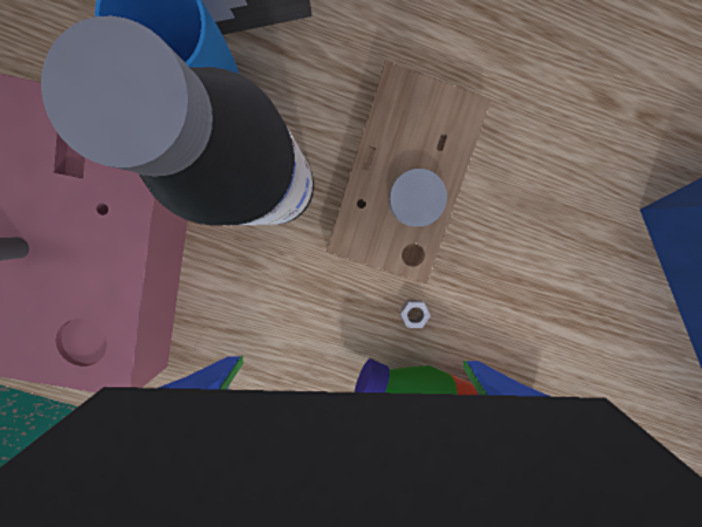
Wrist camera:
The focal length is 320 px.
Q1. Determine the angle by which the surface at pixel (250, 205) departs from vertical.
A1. 24°

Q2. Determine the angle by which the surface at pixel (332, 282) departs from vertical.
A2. 90°

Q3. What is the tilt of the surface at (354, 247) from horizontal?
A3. 0°

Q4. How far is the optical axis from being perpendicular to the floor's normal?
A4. 82°

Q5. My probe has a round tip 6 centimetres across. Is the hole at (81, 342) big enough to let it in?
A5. no

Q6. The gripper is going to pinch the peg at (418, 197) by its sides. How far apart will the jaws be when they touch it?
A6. 4 centimetres

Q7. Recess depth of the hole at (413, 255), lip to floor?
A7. 1 centimetre

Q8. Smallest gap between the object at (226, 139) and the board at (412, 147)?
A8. 2 centimetres

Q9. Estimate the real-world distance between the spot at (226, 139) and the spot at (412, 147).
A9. 15 centimetres

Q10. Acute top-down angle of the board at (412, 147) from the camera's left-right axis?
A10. 72°

